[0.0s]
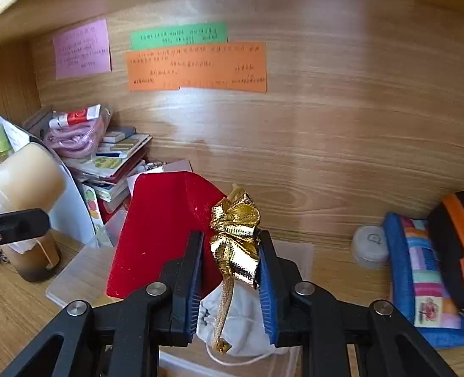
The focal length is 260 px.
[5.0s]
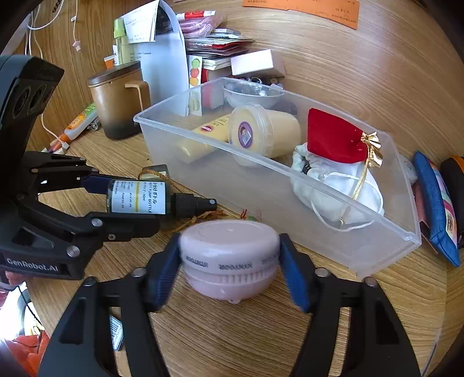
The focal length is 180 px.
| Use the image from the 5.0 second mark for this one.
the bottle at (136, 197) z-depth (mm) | 119 |
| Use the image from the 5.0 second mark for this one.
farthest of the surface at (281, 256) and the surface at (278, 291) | surface at (278, 291) |
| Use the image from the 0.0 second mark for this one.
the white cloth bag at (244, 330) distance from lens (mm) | 226 |
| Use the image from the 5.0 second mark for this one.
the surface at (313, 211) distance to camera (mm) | 109 |
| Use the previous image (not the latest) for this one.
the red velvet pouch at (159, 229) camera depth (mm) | 124 |
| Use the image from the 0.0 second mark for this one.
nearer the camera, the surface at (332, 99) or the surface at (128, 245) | surface at (128, 245) |
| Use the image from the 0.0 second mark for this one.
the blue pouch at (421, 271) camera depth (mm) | 229 |
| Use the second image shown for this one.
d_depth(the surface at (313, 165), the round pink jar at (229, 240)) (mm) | 75 |
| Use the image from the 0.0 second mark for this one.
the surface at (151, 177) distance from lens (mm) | 142 |
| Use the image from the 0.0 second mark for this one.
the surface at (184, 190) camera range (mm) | 133 |
